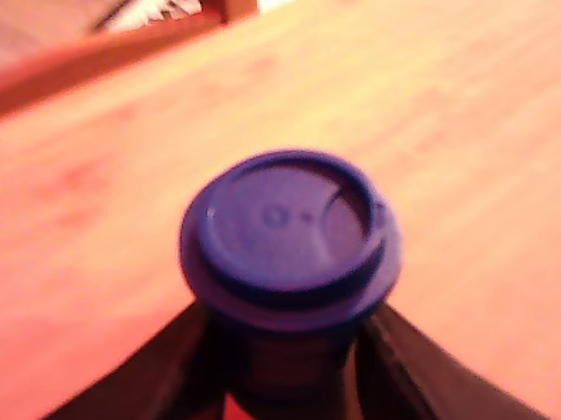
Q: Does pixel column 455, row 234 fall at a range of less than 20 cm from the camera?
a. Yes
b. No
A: a
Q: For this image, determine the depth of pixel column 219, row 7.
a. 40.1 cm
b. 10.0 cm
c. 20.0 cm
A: a
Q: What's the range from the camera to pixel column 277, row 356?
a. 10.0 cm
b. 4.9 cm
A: a
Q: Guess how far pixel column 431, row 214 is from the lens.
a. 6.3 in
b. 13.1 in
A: a
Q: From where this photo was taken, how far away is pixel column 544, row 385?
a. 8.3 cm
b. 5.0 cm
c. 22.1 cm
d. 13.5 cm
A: d
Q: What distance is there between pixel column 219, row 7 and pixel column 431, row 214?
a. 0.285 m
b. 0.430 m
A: a
